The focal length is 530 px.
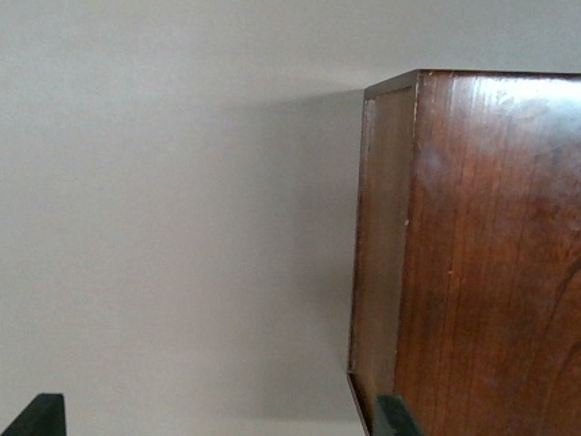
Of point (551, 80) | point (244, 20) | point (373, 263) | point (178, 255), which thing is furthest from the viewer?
point (178, 255)

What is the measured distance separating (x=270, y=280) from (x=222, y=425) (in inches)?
7.95

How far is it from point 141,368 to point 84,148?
11.01 inches

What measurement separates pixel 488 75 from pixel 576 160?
0.093 meters

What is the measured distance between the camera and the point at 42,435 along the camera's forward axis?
0.129 meters

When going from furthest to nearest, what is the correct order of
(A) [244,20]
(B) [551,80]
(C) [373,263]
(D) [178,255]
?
1. (D) [178,255]
2. (A) [244,20]
3. (C) [373,263]
4. (B) [551,80]

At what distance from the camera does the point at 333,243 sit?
626 millimetres

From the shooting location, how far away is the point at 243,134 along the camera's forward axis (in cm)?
59.9

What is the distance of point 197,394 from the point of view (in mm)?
651

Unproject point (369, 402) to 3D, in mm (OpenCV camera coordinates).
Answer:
(77, 184, 525)

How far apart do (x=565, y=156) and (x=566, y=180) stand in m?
0.018

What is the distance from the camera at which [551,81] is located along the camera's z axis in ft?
1.298

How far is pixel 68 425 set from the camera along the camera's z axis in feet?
2.136

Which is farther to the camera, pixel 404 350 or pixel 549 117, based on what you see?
pixel 404 350

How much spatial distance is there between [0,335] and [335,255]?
427 millimetres

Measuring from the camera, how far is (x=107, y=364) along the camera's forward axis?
63.9 centimetres

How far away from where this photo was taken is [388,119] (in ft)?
1.577

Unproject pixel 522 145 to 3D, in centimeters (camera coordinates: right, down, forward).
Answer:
(17.0, -5.3, 40.1)

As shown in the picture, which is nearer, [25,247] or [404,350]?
[404,350]

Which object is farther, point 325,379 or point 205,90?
point 325,379

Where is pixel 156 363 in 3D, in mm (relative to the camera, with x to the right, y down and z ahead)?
(-168, 182, 642)

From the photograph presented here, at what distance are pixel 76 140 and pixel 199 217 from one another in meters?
0.168

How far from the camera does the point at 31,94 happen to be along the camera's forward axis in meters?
0.579
